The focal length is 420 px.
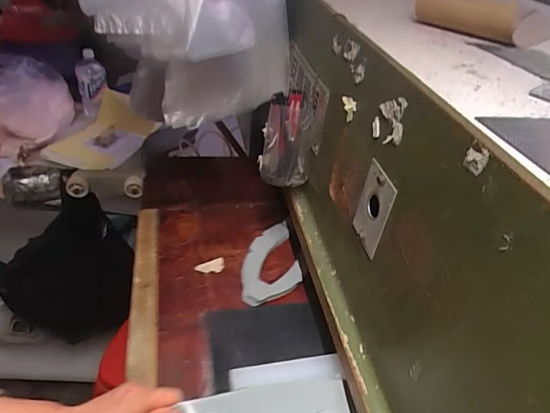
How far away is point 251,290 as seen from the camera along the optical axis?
61.7 centimetres

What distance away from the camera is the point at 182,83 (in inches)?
23.42

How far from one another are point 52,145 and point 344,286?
0.95m

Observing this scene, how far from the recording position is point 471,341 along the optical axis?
30.3cm

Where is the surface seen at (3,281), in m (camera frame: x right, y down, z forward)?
(-0.629, 0.173, 0.976)

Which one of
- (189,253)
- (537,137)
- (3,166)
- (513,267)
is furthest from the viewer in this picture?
(3,166)

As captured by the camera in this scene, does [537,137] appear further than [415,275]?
No

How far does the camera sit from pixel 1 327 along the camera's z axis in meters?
1.20

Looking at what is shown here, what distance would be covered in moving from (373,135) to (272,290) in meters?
0.30

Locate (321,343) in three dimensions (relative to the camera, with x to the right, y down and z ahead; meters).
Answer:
(0.060, 0.175, 0.532)

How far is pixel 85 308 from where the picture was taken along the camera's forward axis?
1.00m

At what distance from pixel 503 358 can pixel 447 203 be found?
11.4 cm

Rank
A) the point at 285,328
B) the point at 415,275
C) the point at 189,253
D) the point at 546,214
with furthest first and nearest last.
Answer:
the point at 189,253, the point at 285,328, the point at 415,275, the point at 546,214

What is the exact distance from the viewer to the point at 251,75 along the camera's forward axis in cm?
63.8

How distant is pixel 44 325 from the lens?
106.2 centimetres

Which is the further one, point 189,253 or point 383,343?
point 189,253

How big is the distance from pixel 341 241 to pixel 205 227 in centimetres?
28.6

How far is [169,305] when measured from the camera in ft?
1.91

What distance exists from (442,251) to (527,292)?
8.7 centimetres

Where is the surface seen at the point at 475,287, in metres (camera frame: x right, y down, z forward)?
(0.142, 0.057, 0.292)

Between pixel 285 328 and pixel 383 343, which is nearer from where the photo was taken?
pixel 383 343

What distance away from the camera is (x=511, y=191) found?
25.4cm

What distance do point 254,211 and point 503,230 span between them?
0.56 metres
